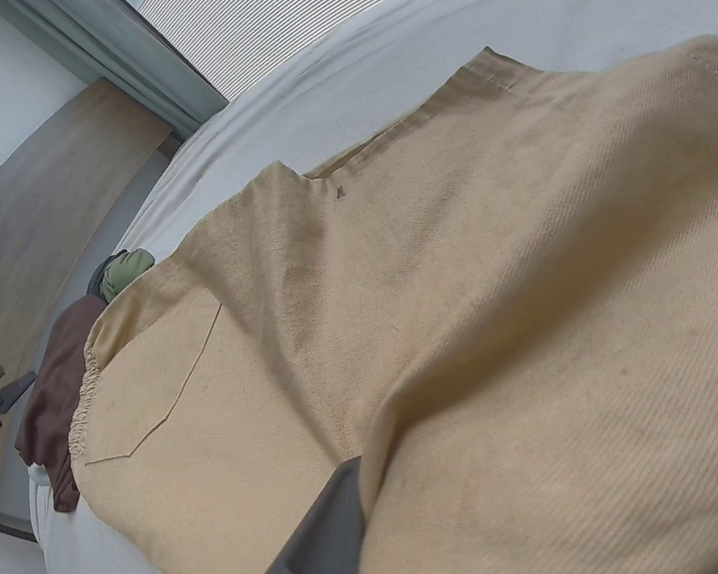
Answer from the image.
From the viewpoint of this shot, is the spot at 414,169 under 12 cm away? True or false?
false
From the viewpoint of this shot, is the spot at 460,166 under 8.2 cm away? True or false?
false
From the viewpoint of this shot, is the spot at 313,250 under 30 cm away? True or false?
true
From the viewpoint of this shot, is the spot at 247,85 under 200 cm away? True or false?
true
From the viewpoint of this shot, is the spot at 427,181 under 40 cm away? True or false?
true
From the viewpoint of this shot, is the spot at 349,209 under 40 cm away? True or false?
true
